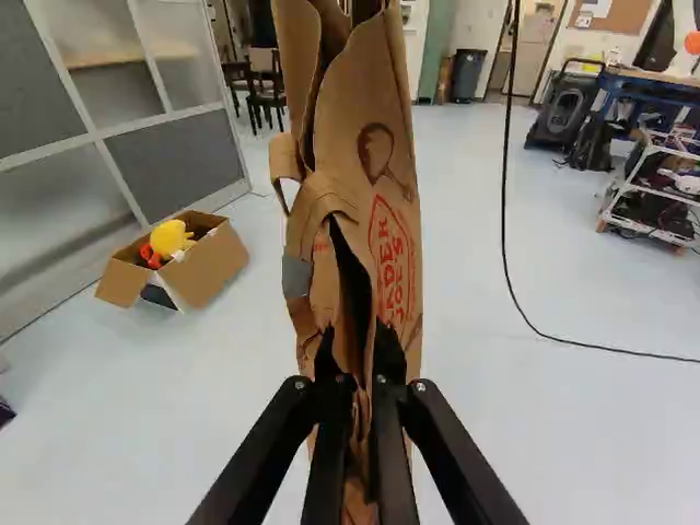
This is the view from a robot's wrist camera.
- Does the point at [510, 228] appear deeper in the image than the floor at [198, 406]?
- yes
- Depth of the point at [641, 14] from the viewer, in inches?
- 188.4 inches
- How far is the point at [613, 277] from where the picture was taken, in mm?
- 1562 millimeters
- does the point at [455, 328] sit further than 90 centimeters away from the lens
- yes
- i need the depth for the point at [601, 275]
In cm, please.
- 157.5 centimeters
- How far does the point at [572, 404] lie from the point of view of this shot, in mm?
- 990 millimeters
